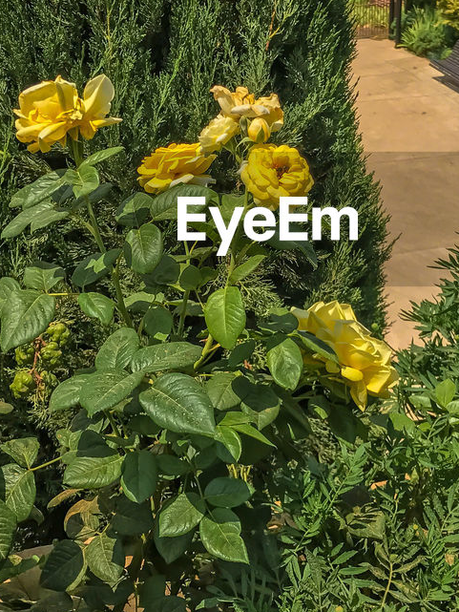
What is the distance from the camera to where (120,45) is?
2.47 meters

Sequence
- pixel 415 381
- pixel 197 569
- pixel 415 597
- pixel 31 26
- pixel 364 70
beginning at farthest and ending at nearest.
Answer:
pixel 364 70
pixel 31 26
pixel 415 381
pixel 197 569
pixel 415 597

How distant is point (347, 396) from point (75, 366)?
55.9 inches

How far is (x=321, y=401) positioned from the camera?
50.3 inches

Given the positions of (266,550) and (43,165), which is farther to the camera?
(43,165)

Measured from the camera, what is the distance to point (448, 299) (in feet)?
6.37

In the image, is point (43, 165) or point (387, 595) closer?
point (387, 595)

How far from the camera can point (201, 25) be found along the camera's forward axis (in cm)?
253

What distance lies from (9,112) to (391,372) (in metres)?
1.73

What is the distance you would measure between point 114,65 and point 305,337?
5.01 feet

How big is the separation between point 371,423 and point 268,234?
41cm

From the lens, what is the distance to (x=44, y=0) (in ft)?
8.22

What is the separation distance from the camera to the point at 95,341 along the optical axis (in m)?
2.61

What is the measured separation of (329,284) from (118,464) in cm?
180

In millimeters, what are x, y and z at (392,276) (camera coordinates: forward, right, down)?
(5942, 1150, -211)

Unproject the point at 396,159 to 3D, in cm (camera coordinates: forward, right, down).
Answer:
(798, 160, -140)

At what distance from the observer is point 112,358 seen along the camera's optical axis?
3.56ft

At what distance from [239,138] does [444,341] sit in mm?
1353

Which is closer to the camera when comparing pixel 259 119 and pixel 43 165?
pixel 259 119

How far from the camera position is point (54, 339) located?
6.57ft

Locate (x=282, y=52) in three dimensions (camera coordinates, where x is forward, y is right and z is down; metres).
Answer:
(2.73, 0.18, -0.83)

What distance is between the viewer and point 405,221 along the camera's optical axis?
672cm

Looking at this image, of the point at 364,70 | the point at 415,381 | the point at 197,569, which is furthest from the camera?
the point at 364,70
